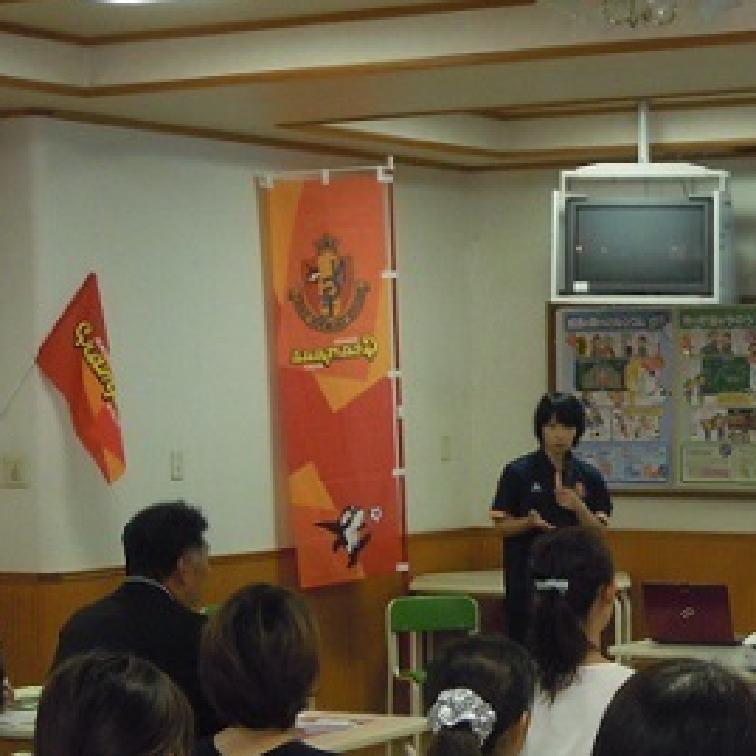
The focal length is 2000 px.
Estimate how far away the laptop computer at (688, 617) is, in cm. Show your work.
Opposite edges: (641, 613), (731, 613)
Actual size ~ 30.1 cm
Size in pixels = 731 - 641 = 90 px
Distance = focal length * actual size / size in pixels = 2000 * 30.1 / 90 = 668.9 cm
